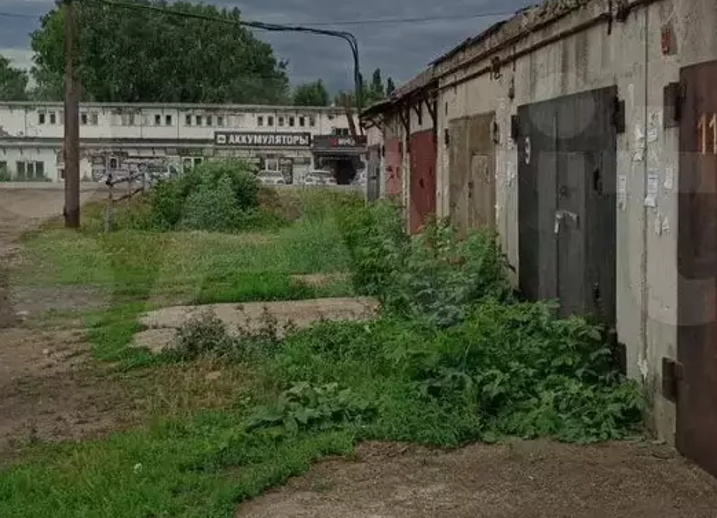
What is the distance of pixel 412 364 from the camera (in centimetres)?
665

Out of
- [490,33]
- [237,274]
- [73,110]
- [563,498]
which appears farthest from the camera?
[73,110]

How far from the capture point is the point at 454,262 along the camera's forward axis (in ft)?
30.5

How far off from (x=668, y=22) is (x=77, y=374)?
533cm

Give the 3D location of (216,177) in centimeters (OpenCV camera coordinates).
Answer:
(-351, -204, 2526)

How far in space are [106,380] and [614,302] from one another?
13.0ft

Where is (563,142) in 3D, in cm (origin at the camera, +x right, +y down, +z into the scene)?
(144, -82, 714)

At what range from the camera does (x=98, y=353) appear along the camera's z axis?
896 cm

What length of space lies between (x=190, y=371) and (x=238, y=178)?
18.1 meters

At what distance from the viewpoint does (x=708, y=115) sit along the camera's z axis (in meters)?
4.90

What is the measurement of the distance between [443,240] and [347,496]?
5392mm

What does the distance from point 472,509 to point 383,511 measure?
0.40m

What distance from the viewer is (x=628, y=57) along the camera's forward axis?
5.91 metres

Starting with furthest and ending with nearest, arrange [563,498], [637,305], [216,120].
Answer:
[216,120] → [637,305] → [563,498]

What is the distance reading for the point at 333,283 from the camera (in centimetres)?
1255

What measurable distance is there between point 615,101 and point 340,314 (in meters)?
4.59

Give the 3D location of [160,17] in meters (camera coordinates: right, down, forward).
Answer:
(-12.91, -15.74, 66.02)

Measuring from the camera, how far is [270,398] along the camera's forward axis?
22.5ft

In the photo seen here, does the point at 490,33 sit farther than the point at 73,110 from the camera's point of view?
No

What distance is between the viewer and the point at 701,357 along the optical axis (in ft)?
16.6

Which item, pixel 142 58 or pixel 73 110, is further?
pixel 142 58

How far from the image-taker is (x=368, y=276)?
466 inches

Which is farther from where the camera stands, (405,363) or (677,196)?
(405,363)
